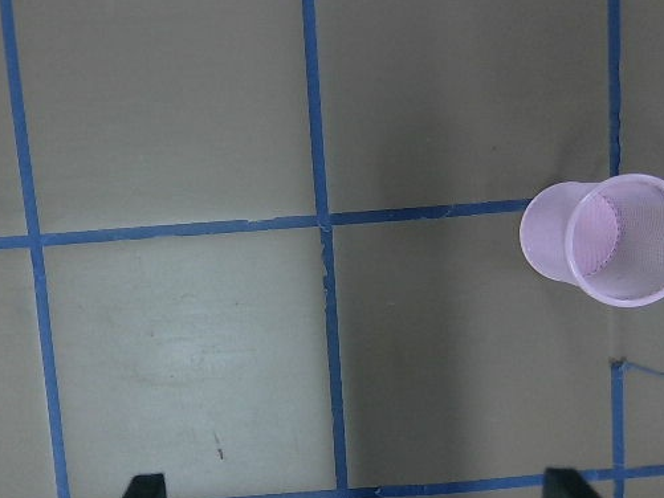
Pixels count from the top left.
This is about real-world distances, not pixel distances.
the point at [647, 142]–the point at [465, 407] distance - 266 mm
the point at [465, 407] camera depth - 530 mm
camera range to the point at [647, 142] - 519 mm
the point at [456, 352]–the point at [636, 196] distance - 184 mm
sensor-to-point at [304, 89] distance - 499 mm
the point at [443, 215] camera range - 514 mm
